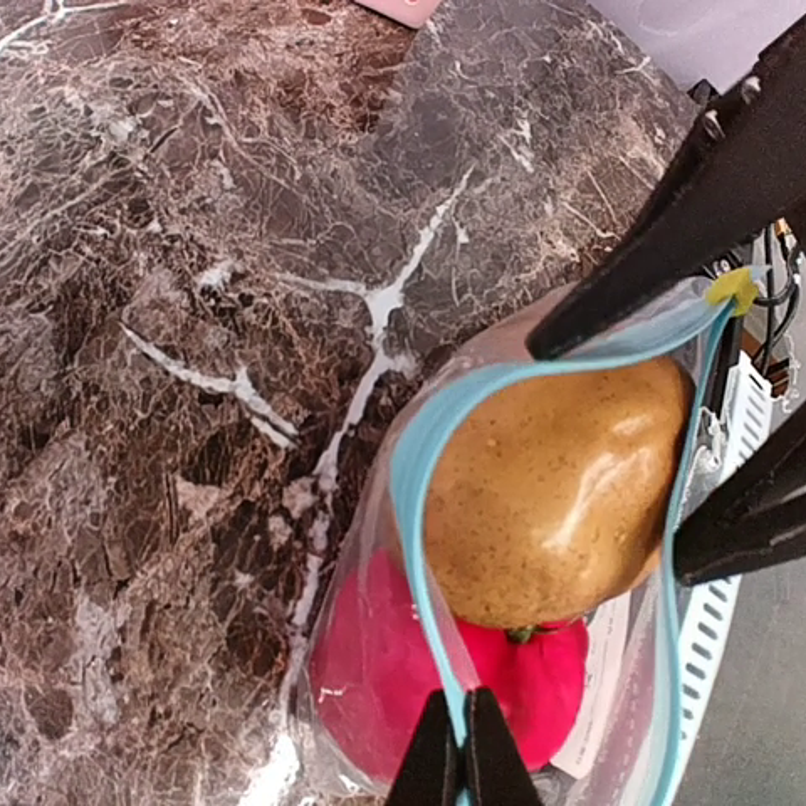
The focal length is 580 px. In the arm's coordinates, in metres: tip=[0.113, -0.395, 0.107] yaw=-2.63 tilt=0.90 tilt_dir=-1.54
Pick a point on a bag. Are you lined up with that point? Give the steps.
Bag: at (341, 672)
Where the gripper would land if lowered straight down: (388, 689)
Gap right in the image ≈ -0.007 m
Gap up in the image ≈ 0.003 m
Image right, in the arm's axes = (cos(yaw), sin(yaw)) = (cos(-2.63), sin(-2.63)) = (-0.872, -0.490)
Image up, in the arm's axes = (-sin(yaw), cos(yaw)) = (0.490, -0.872)
Move = gap right · image right + gap up · image up = -0.007 · (-0.872, -0.490) + 0.003 · (0.490, -0.872) = (0.008, 0.001) m
New position = tip + move = (0.113, -0.395) + (0.008, 0.001) = (0.121, -0.394) m
Distance to move = √(0.008² + 0.001²) = 0.008 m
Lined up (within 0.02 m)? 0.008 < 0.02, so yes
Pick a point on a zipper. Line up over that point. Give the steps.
Zipper: at (412, 487)
Where the gripper would land if lowered straight down: (388, 689)
Gap right in the image ≈ -0.005 m (measured in the arm's xy plane; from this camera angle, the point appears right of the landing spot)
Gap up in the image ≈ 0.042 m
Image right, in the arm's axes = (cos(yaw), sin(yaw)) = (cos(-2.63), sin(-2.63)) = (-0.872, -0.490)
Image up, in the arm's axes = (-sin(yaw), cos(yaw)) = (0.490, -0.872)
Move = gap right · image right + gap up · image up = -0.005 · (-0.872, -0.490) + 0.042 · (0.490, -0.872) = (0.025, -0.034) m
New position = tip + move = (0.113, -0.395) + (0.025, -0.034) = (0.138, -0.429) m
Distance to move = √(0.025² + (-0.034)²) = 0.042 m
Lined up already (within 0.02 m)? 0.042 ≥ 0.02, so no
